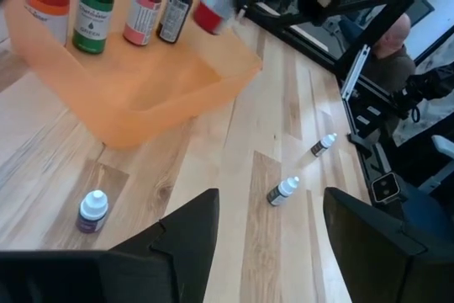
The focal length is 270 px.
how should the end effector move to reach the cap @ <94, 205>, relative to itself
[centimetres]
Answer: left by 12.1 cm, then down by 4.5 cm, then forward by 7.3 cm
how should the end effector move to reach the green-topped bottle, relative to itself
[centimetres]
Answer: left by 18.2 cm, then up by 9.6 cm, then forward by 23.1 cm
